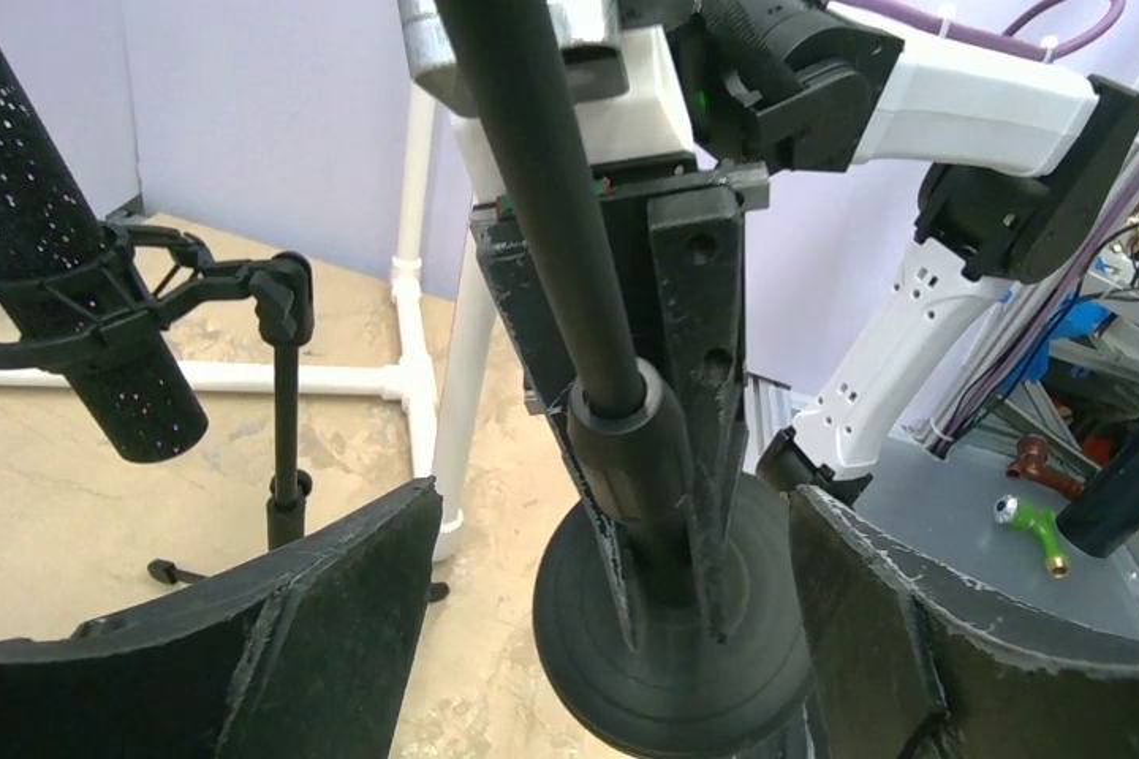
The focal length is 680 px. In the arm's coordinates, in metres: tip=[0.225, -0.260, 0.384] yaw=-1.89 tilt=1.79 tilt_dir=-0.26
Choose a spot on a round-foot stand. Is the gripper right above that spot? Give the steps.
Round-foot stand: at (693, 696)
Where the gripper would land: (614, 496)
Error right in the picture ≈ 0.044 m
Error up in the picture ≈ 0.006 m, after correcting for the viewing angle (in raw pixels, the point is below the landing spot)
Picture right, in the arm's axes = (cos(yaw), sin(yaw)) = (cos(-1.89), sin(-1.89)) = (-0.314, -0.949)
Picture up, in the arm's axes = (-sin(yaw), cos(yaw)) = (0.949, -0.314)
Move = error right × picture right + error up × picture up = 0.044 × (-0.314, -0.949) + 0.006 × (0.949, -0.314) = (-0.008, -0.044) m
New position = tip + move = (0.225, -0.260) + (-0.008, -0.044) = (0.217, -0.304) m
Length of the move = √((-0.008)² + (-0.044)²) = 0.045 m
Lined up (within 0.02 m)? 0.045 ≥ 0.02, so no
